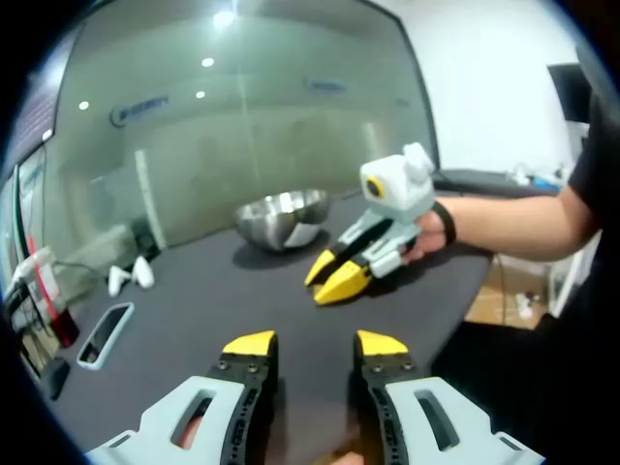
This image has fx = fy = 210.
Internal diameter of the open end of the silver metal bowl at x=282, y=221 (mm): 187 millimeters
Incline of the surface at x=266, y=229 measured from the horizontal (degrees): 75 degrees
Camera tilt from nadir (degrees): 71 degrees
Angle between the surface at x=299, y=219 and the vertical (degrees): 15 degrees
